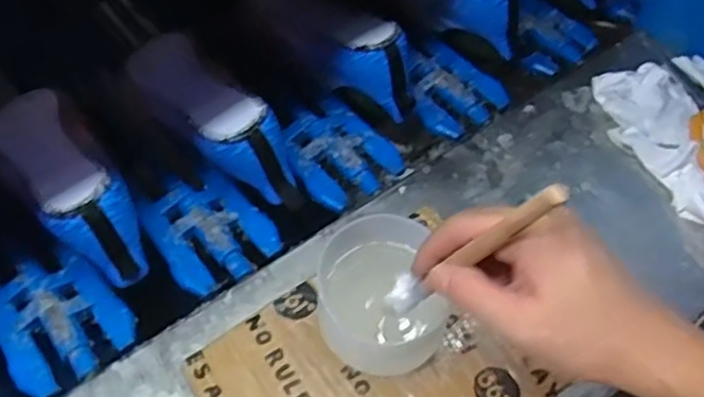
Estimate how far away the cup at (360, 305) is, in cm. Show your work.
Edges: (383, 214), (383, 376)
Real size across the view ≈ 11.5 cm
Size in the image = 376 − 214 = 162 px
Focal length ≈ 690 px
Distance = focal length × real size / size in the image = 690 × 11.5 / 162 = 49.0 cm
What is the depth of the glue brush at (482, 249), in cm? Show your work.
Edges: (384, 308), (564, 184)
Real size across the view ≈ 11.8 cm
Size in the image = √((564 − 384)² + (308 − 184)²) = 219 px
Distance = focal length × real size / size in the image = 690 × 11.8 / 219 = 37.2 cm
